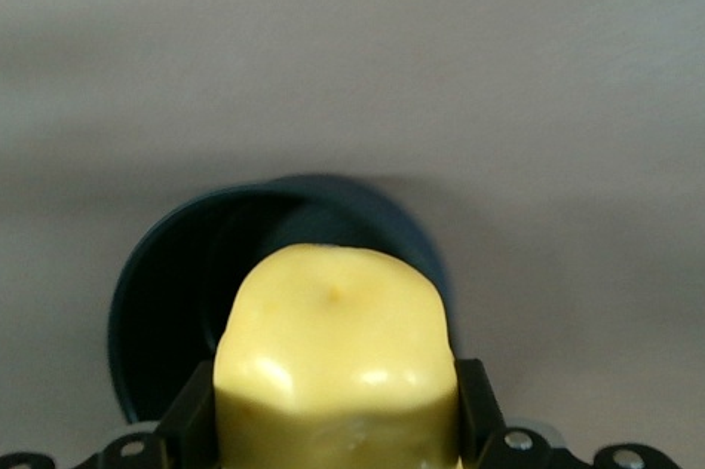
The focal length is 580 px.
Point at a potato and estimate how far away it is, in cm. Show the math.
Position in the image: (339, 394)
Opposite edges: (214, 386), (457, 386)
Span in the image = 457 − 214 = 243 px
Real span ≈ 6.1 cm
Depth = focal length × real span ÷ span in the image = 580 × 6.1 ÷ 243 = 14.6 cm
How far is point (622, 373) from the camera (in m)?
0.322
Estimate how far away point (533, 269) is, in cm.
32.3
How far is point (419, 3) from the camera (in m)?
0.317
